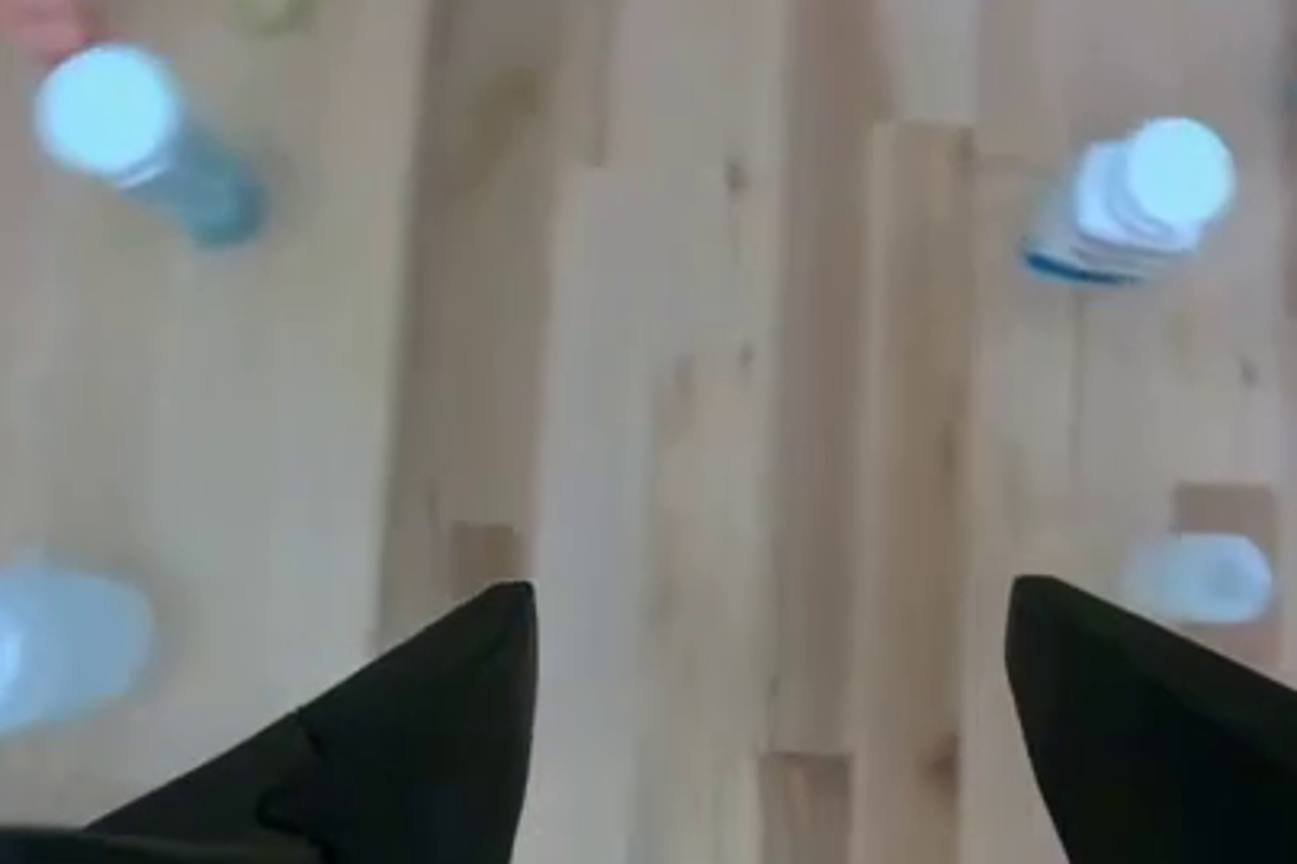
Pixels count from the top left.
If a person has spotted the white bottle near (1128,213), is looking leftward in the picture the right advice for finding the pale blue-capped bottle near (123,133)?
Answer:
yes
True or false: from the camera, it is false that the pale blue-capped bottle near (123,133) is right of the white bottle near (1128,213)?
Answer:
true
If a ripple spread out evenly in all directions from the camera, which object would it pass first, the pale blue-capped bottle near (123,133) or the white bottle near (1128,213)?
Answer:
the pale blue-capped bottle
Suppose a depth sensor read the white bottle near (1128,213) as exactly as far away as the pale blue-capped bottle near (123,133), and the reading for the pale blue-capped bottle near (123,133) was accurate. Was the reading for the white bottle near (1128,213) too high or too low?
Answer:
too low
